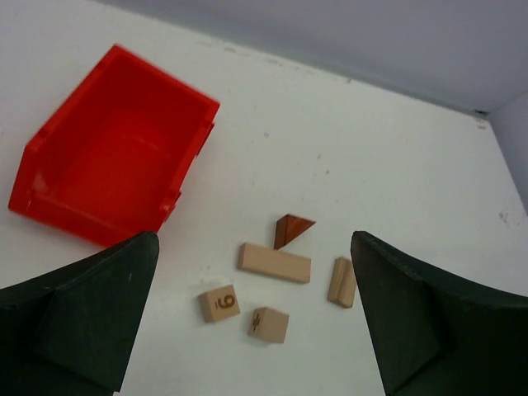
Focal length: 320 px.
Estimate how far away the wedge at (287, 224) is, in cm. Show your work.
Physical size ≈ 2.9 cm
Edge pixels: (282, 218), (296, 237)
Size in pixels = √((296 - 282)² + (237 - 218)²) = 24 px
Depth = focal length · physical size / size in pixels = 320 · 2.9 / 24 = 38.7 cm
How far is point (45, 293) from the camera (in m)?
0.077
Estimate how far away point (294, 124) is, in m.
0.494
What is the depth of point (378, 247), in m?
0.119
